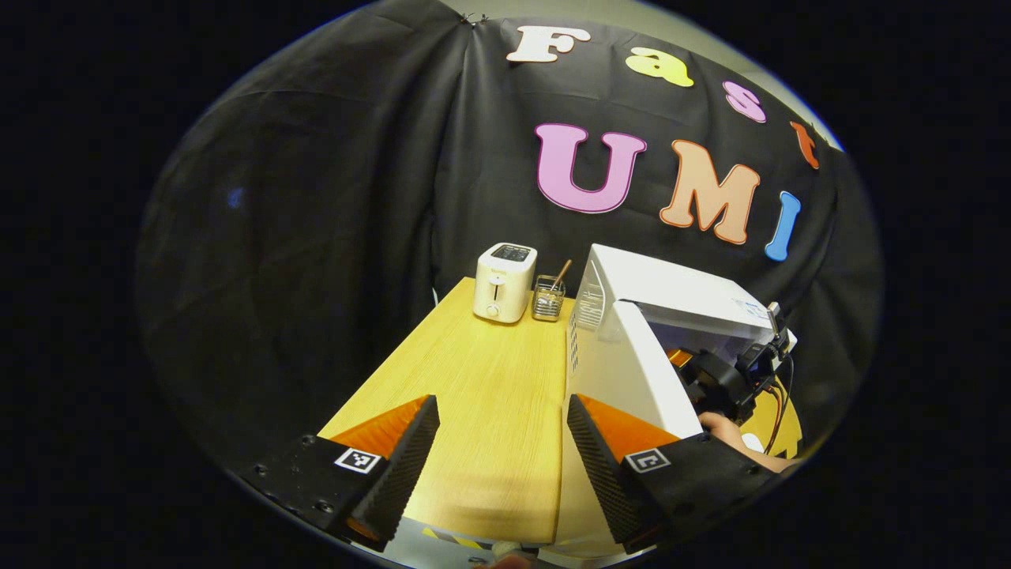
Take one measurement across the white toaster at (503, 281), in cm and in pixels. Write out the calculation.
Actual span ≈ 12.5 cm
Edges: (475, 276), (530, 287)
Span in the image = √((530 - 475)² + (287 - 276)²) = 56 px
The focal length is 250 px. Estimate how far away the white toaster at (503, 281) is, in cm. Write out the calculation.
Distance = focal length × actual span / span in the image = 250 × 12.5 / 56 = 55.8 cm
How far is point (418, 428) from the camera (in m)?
0.10
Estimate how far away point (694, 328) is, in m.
0.27
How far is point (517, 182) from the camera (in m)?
0.68
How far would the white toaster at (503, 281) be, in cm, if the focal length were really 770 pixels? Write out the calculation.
Distance = focal length × actual span / span in the image = 770 × 12.5 / 56 = 171.9 cm
